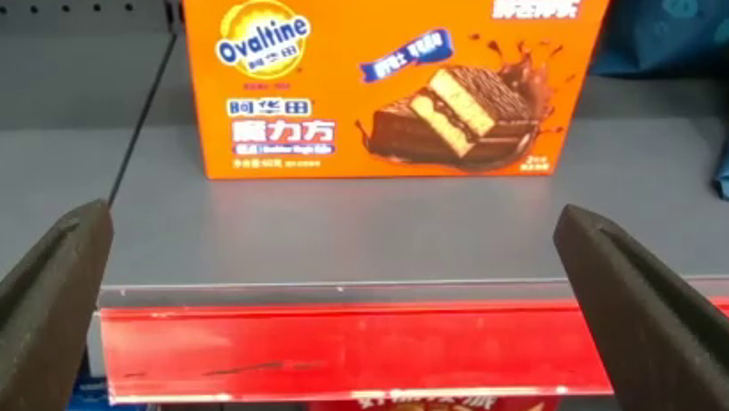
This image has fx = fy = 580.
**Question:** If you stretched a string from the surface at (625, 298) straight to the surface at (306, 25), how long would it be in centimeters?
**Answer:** 19.1 centimeters

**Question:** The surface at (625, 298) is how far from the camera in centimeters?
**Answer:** 10.5 centimeters

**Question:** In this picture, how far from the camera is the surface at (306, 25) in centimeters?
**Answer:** 25.5 centimeters

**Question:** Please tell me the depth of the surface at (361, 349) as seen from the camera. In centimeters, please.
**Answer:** 23.8 centimeters

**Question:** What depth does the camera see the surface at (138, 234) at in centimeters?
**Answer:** 25.5 centimeters

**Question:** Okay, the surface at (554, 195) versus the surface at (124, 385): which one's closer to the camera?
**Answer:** The surface at (124, 385)

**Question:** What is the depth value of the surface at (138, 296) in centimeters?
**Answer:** 22.7 centimeters

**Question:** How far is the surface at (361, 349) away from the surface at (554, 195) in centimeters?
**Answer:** 12.9 centimeters

